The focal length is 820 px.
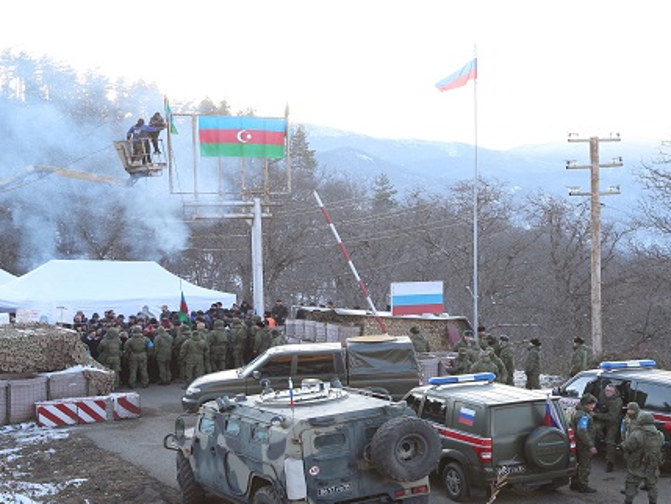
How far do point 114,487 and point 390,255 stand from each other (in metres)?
41.7

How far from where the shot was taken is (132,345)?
21130mm

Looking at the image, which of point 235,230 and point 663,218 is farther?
point 235,230

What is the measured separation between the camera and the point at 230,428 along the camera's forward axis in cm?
1045

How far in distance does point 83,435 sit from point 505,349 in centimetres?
951

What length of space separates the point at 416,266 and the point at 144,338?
32.2 metres

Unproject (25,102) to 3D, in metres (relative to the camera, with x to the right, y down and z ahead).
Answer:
(-27.65, -13.35, 74.40)

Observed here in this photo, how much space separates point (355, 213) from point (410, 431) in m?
51.4

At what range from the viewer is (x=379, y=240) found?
53.9m

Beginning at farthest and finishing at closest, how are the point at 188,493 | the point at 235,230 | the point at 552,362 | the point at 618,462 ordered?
the point at 235,230 → the point at 552,362 → the point at 618,462 → the point at 188,493

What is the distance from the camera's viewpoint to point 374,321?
2401 centimetres

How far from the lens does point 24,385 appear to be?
17420 millimetres

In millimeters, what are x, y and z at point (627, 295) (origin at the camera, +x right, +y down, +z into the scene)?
(14060, 2068, 38587)

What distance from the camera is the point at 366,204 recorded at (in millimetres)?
65040

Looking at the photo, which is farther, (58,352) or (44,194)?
(44,194)

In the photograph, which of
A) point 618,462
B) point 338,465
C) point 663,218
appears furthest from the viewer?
point 663,218

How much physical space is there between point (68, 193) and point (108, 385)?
36612mm

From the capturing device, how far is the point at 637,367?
1439 cm

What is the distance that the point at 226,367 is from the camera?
2281 centimetres

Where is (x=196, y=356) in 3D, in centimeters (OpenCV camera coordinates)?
(-363, 272, 2149)

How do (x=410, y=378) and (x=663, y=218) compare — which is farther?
(x=663, y=218)

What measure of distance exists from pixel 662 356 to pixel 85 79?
61.8 meters

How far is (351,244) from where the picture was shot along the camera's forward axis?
55.0m
